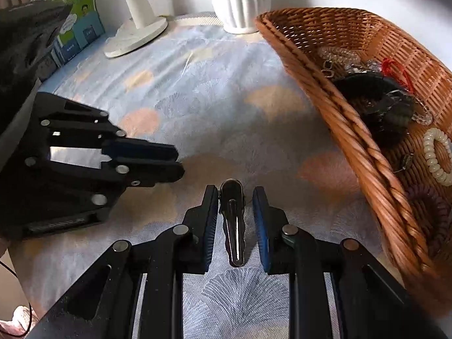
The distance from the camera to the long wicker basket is 77 millimeters.
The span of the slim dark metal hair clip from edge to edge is 13 millimeters.
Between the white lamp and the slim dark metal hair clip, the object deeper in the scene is the white lamp.
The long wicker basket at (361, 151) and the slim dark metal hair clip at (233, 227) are 81 millimeters apart.
